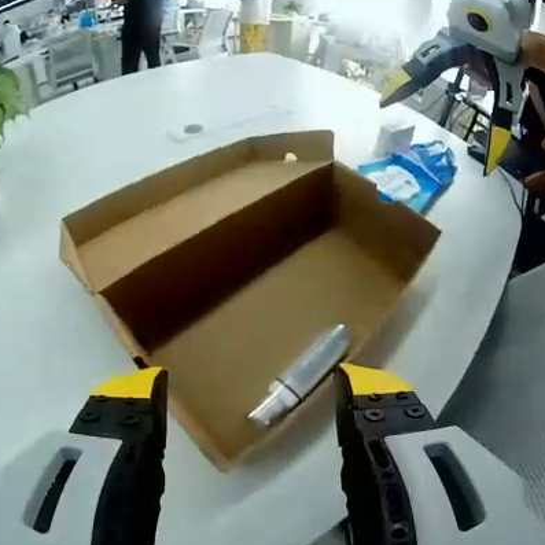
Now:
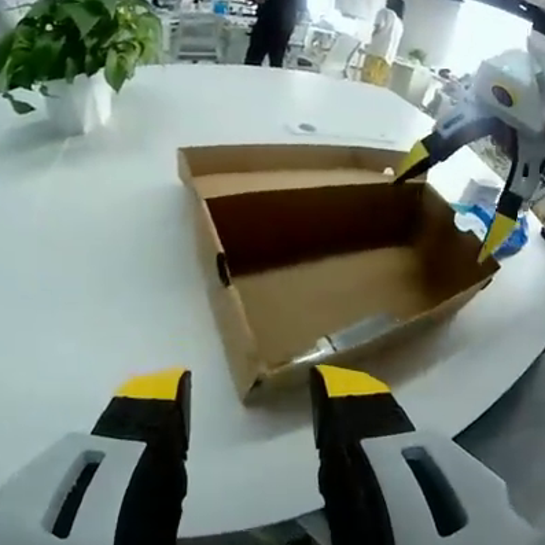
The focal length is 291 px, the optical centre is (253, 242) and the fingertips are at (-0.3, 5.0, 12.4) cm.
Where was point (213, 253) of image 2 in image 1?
[127, 352]
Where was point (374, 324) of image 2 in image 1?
[329, 346]
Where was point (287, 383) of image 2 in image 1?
[259, 443]
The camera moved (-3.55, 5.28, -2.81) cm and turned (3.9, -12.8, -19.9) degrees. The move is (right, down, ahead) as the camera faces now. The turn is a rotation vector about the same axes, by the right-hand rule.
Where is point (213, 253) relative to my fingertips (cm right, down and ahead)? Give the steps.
Match in image 1: (127, 352)
Lens distortion: too large to triangulate
Estimated depth ≈ 21.5 cm
Right of the camera = (x − centre x) × depth / focal length = (213 − 253) × 21.5 / 291 = -3.0 cm
Down from the camera = (y − centre y) × depth / focal length = (253 − 242) × 21.5 / 291 = 0.8 cm
Offset = (right, down, depth) − fingertips = (-3.0, 0.8, 21.5) − (-0.3, 5.0, 12.4) = (-2.7, -4.2, 9.1) cm
Between the fingers? no
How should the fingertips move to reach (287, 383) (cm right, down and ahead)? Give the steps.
Match in image 1: (259, 443)
Lens distortion: too large to triangulate
Estimated depth ≈ 19.4 cm
Right of the camera ≈ 2.5 cm
Down from the camera ≈ 10.4 cm
Offset = (right, down, depth) − fingertips = (2.5, 10.4, 19.4) − (-0.3, 5.0, 12.4) = (2.8, 5.4, 7.0) cm
Between the fingers? no
